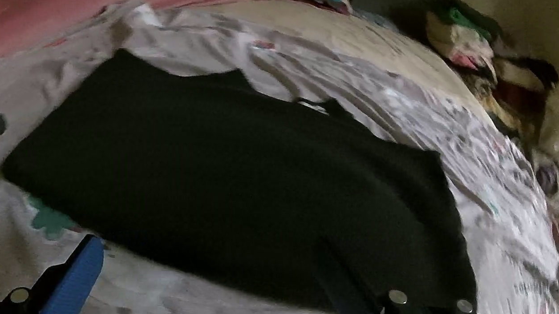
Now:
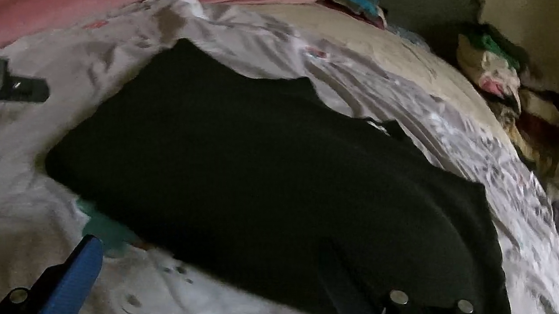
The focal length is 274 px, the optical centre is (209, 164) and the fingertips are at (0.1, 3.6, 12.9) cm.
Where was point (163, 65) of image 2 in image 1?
[103, 75]
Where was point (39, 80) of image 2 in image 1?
out of view
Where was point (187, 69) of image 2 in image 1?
[123, 76]
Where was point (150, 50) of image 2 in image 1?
[94, 62]
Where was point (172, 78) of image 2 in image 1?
[110, 86]
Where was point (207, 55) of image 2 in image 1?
[143, 61]
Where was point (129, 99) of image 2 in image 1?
[73, 108]
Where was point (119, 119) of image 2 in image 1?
[61, 126]
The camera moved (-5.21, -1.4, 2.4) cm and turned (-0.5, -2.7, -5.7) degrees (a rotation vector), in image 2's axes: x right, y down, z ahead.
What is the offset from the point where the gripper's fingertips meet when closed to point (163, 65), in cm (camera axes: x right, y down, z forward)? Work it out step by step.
In image 1: (103, 75)
Lens distortion: too large to triangulate
Estimated depth ≈ 27.8 cm
Right of the camera ≈ -4.9 cm
Down from the camera ≈ -10.6 cm
From the fingertips = (right, down, depth) - fingertips = (-4.9, -10.6, 27.8) - (0.1, 3.6, 12.9) = (-5.0, -14.2, 14.9) cm
Between the fingers? no
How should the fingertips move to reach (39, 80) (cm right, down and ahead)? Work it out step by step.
In image 1: out of view, so can't triangulate
Estimated depth ≈ 16.6 cm
Right of the camera ≈ -12.4 cm
Down from the camera ≈ -6.1 cm
From the fingertips = (right, down, depth) - fingertips = (-12.4, -6.1, 16.6) - (0.1, 3.6, 12.9) = (-12.5, -9.7, 3.7) cm
Between the fingers? no
